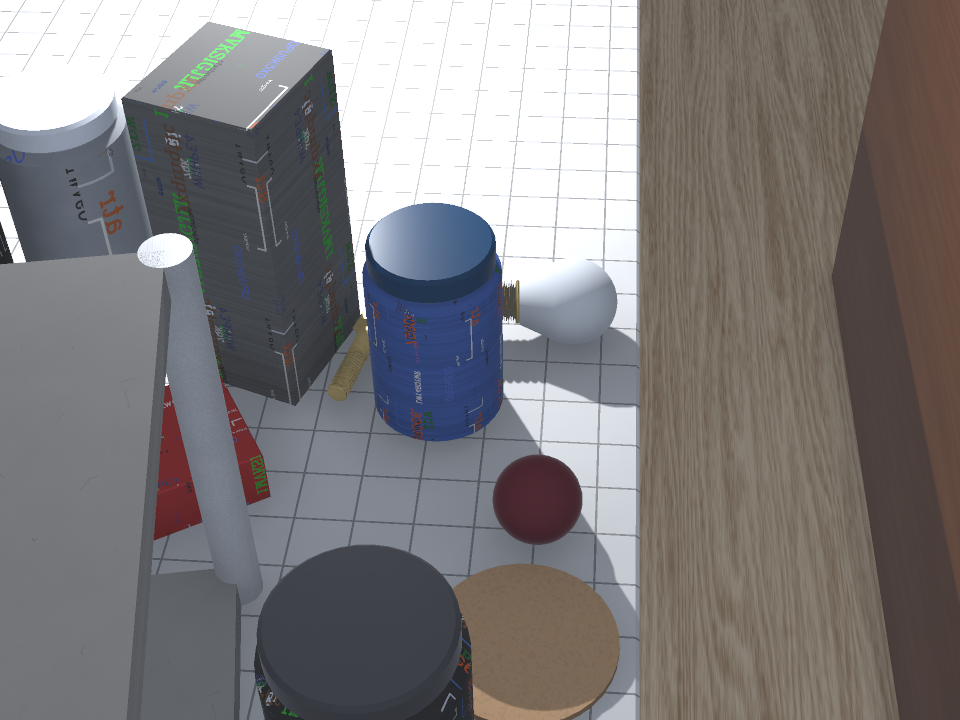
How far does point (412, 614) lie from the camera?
0.515 m

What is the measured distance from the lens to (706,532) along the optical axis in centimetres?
156.4

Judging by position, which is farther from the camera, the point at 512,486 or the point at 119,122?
the point at 119,122

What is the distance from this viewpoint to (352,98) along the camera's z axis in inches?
39.28

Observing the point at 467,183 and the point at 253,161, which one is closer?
the point at 253,161

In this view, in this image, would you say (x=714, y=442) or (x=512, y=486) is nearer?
(x=512, y=486)

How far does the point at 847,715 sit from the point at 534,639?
33.17 inches

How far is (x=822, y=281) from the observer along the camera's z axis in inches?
73.66

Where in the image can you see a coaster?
(536, 643)

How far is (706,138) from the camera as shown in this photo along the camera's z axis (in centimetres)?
211.6

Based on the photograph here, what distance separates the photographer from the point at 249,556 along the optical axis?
0.659 meters

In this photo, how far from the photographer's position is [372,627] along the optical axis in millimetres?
511

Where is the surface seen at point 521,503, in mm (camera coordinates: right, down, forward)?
(20, 69, 672)

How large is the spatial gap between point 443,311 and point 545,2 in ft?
1.593

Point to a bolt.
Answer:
(351, 362)

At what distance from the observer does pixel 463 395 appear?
0.726 m

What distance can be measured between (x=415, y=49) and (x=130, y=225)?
1.086 ft

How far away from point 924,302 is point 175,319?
98.4cm

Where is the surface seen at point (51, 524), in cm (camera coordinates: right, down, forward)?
(-13.5, 5.2, 43.9)
